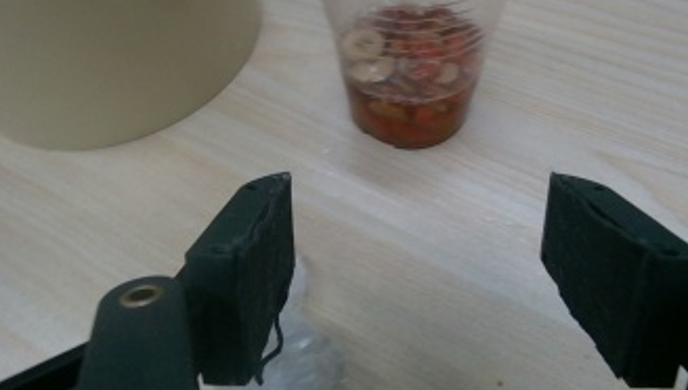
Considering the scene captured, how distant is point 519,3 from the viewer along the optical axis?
21.4 cm

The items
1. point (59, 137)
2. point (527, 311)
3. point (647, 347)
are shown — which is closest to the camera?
point (647, 347)

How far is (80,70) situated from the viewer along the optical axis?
0.519ft

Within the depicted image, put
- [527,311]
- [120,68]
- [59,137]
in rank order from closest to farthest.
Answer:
[527,311], [120,68], [59,137]

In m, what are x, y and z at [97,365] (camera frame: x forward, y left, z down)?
(0.056, 0.028, 0.020)

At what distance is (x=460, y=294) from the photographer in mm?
148

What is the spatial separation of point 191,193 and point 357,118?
0.227ft

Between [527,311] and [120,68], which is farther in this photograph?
[120,68]

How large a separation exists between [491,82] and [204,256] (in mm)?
158

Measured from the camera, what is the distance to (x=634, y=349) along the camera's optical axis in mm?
69

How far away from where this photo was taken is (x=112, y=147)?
19.1cm

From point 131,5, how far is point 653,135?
196 millimetres

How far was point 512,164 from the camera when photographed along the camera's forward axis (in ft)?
0.557

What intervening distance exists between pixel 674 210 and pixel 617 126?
0.129ft

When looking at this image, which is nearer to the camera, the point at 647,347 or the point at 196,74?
the point at 647,347

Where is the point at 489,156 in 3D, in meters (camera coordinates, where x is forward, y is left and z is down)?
(0.172, -0.057, -0.015)

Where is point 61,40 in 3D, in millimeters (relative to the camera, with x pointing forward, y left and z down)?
(148, 88, -49)

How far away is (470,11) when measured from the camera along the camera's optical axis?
0.128m

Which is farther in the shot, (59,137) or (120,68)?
(59,137)

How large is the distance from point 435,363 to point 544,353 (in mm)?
34

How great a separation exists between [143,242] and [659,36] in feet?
0.774

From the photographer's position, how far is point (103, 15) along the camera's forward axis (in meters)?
0.147

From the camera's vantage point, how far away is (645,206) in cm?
15.6
